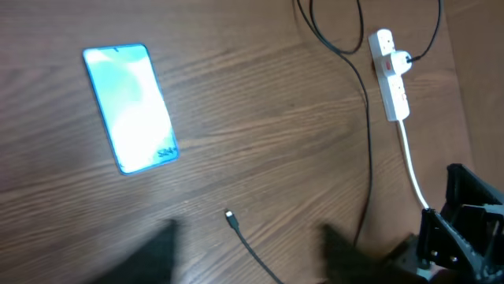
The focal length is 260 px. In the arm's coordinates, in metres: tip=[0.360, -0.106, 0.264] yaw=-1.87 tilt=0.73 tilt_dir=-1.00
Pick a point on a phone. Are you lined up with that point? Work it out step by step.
Phone: at (135, 117)
Where the gripper would land, going straight down: (145, 181)
Offset right in the picture ≈ -0.017 m
Offset up in the picture ≈ 0.082 m
Picture right, in the arm's axes = (cos(yaw), sin(yaw)) = (cos(-1.87), sin(-1.87)) = (-0.295, -0.956)
Picture up, in the arm's axes = (-sin(yaw), cos(yaw)) = (0.956, -0.295)
Move = offset right · picture right + offset up · picture up = -0.017 · (-0.295, -0.956) + 0.082 · (0.956, -0.295) = (0.083, -0.008) m
Goal = tip + move = (0.360, -0.106) + (0.083, -0.008) = (0.443, -0.114) m
Length of the move = √(0.083² + (-0.008)²) = 0.083 m
Lined up (within 0.02 m)? 0.083 ≥ 0.02, so no
